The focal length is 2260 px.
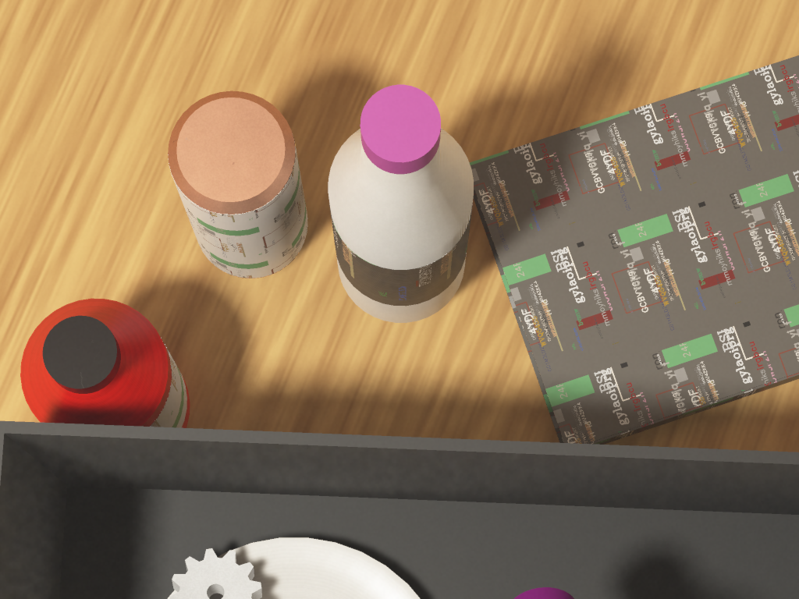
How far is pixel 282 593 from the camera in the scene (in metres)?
1.021

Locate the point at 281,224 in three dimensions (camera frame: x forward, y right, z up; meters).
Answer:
(0.983, -0.051, 0.033)

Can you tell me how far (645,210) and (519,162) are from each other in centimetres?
6.3

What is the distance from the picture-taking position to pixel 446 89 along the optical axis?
108.1cm

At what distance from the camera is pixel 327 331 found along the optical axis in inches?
41.62

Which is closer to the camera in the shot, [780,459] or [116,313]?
[780,459]

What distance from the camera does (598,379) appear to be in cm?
103.4

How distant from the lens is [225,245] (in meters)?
0.995

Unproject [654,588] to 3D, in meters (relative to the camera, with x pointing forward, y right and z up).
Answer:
(1.030, 0.116, -0.132)

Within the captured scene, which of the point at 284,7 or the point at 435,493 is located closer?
the point at 435,493

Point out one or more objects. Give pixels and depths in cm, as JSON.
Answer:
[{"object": "can", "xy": [239, 182], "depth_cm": 93.3}]

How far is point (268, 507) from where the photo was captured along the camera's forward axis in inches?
40.84

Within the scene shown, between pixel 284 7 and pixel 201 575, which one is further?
pixel 284 7

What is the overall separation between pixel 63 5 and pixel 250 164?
8.03 inches

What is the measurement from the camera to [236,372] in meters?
1.053

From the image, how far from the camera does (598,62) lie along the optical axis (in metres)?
1.084

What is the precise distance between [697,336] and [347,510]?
0.180 m

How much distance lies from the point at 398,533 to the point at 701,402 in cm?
15.1
